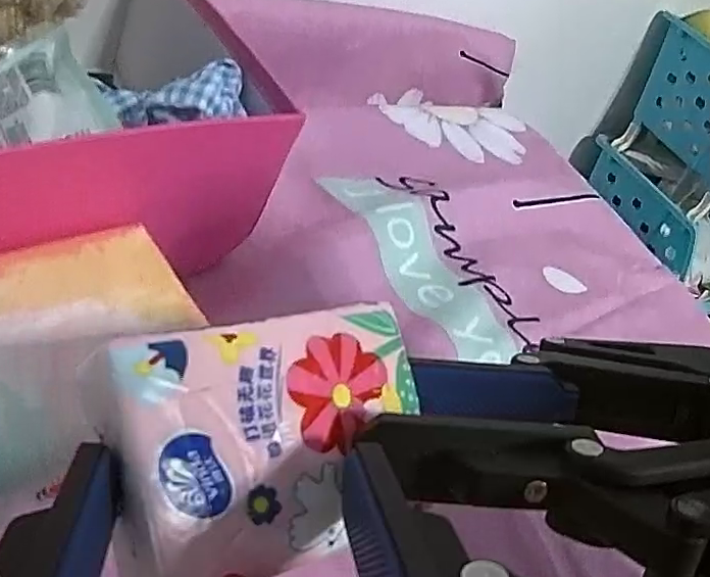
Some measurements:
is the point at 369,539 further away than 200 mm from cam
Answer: no
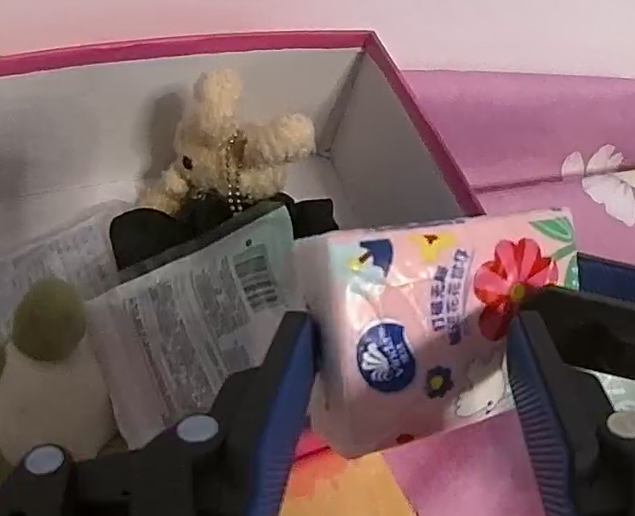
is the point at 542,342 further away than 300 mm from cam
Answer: no
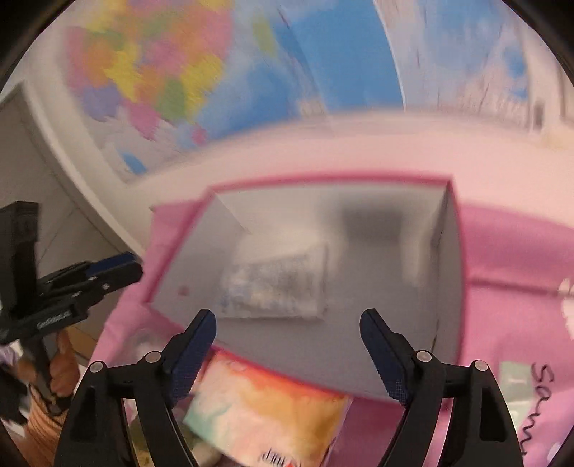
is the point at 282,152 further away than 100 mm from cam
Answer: yes
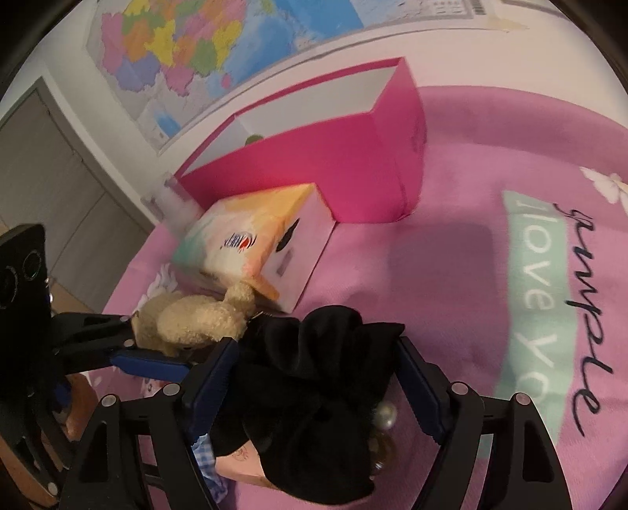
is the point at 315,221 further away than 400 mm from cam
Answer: no
